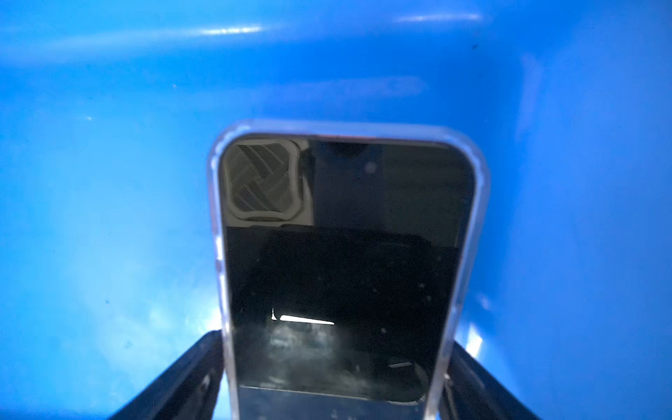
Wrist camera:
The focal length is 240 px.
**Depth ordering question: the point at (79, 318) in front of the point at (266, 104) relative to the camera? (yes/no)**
no

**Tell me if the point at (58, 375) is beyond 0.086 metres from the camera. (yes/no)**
yes

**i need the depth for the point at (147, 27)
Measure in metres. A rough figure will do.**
0.08 metres

